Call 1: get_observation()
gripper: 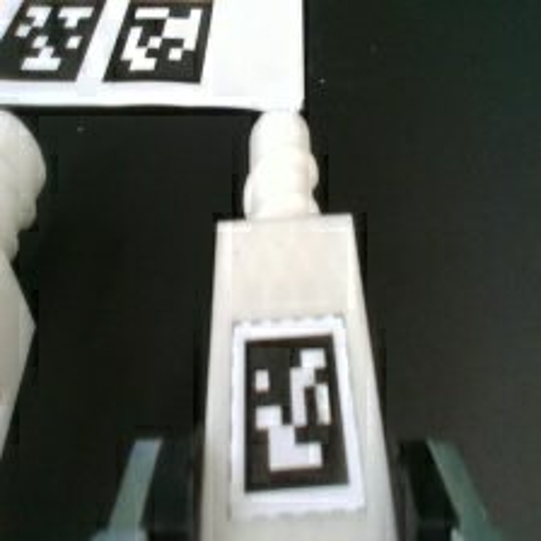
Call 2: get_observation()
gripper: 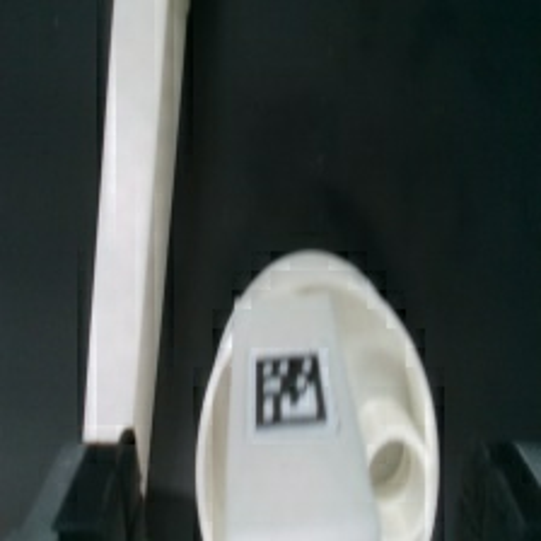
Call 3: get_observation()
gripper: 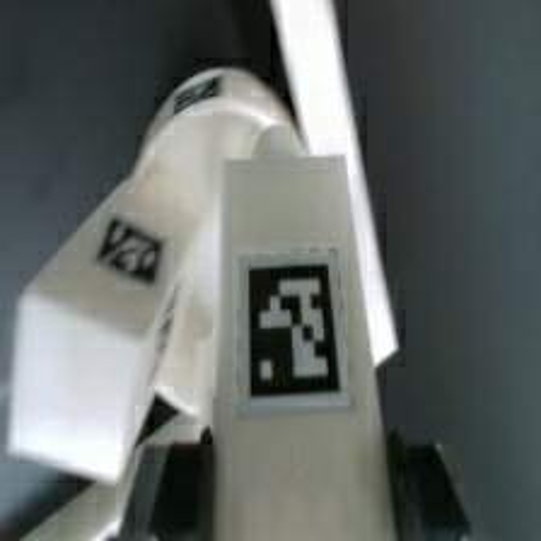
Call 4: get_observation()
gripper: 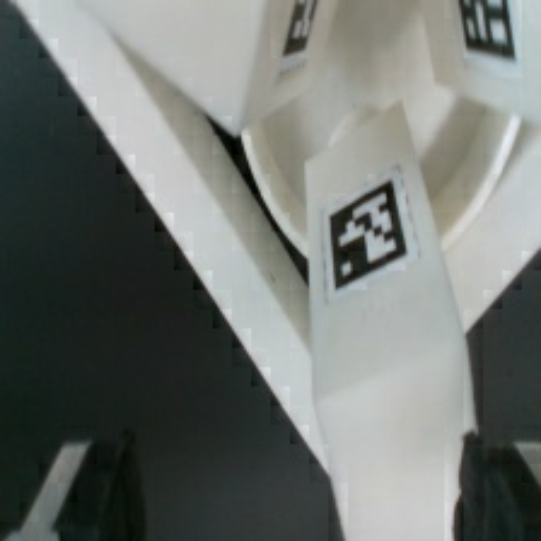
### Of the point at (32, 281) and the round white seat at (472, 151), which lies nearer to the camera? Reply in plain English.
The round white seat at (472, 151) is closer.

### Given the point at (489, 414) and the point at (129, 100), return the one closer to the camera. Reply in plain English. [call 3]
The point at (129, 100), I think.

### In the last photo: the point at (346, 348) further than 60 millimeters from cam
Yes.

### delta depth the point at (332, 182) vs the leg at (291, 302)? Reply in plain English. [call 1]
Depth difference is 79 millimeters.

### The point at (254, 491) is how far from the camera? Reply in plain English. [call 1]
62 millimeters or so.

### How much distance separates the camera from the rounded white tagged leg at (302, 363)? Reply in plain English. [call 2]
Roughly 119 millimeters.

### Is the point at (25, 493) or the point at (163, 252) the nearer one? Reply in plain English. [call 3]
The point at (163, 252) is closer.

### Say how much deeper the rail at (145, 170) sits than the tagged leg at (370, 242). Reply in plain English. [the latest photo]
The rail at (145, 170) is farther by 39 millimeters.

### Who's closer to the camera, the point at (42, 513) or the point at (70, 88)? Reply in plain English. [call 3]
That would be the point at (70, 88).

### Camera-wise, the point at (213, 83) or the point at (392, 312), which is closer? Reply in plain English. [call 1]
The point at (392, 312) sits closer.

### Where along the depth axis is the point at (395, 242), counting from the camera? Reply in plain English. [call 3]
225 millimeters, roughly.

